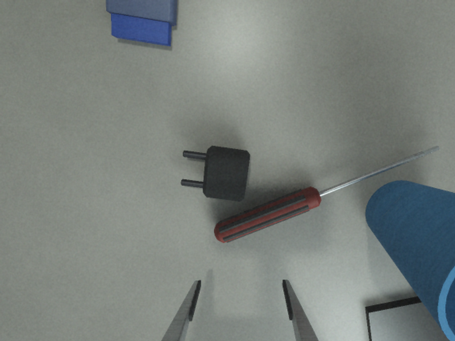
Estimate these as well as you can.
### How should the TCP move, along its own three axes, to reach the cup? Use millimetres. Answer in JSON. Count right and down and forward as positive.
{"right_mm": 84, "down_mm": -44, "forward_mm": -41}

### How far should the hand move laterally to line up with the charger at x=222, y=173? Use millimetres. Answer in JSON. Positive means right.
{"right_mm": -11}

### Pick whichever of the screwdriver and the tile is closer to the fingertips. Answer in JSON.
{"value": "screwdriver"}

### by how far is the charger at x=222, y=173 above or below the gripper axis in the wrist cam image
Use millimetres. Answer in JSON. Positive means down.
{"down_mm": -63}

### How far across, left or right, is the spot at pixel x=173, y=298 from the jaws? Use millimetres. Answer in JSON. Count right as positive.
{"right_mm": -56}

